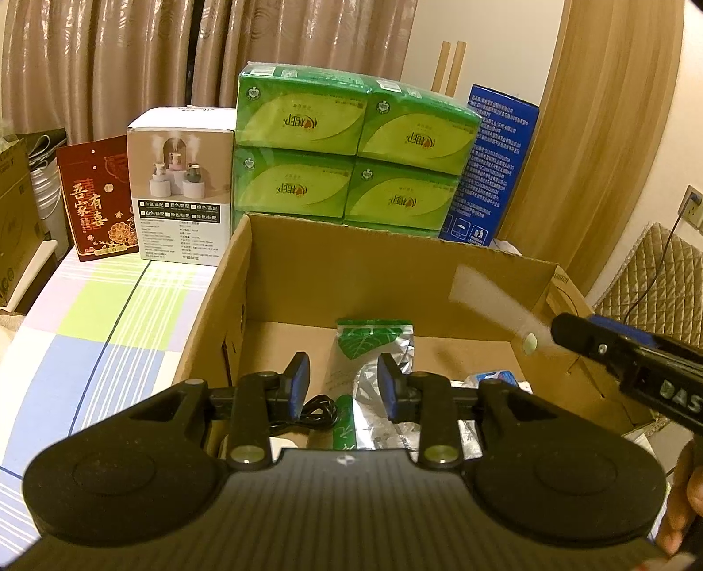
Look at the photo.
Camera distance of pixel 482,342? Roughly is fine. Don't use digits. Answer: thirty-nine centimetres
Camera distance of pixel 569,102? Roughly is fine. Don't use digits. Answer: forty-six centimetres
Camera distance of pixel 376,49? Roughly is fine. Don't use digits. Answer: one hundred six centimetres
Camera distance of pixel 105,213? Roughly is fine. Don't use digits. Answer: thirty-three centimetres
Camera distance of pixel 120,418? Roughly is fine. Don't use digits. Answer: six centimetres
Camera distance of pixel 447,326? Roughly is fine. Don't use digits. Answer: thirty-seven centimetres
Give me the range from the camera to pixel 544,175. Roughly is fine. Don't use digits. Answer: fifty-six centimetres
